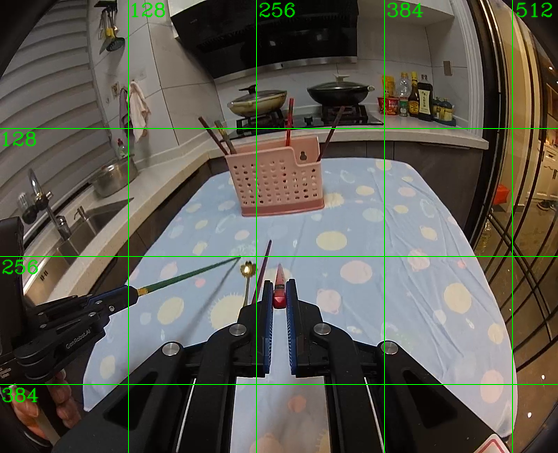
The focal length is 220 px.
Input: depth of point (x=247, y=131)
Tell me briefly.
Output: Point (x=247, y=131) is at a depth of 1005 millimeters.
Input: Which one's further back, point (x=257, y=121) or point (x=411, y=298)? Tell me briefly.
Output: Of point (x=257, y=121) and point (x=411, y=298), the camera is farther from point (x=257, y=121).
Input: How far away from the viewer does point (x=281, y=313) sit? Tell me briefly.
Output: The distance between the lens and point (x=281, y=313) is 279 millimeters.
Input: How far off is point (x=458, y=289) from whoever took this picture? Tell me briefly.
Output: Point (x=458, y=289) has a depth from the camera of 239 millimeters.
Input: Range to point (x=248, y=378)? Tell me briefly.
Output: Point (x=248, y=378) sits 213 millimeters from the camera.
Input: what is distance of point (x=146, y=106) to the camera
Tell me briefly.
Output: From the viewpoint of this photo, point (x=146, y=106) is 746 millimeters away.
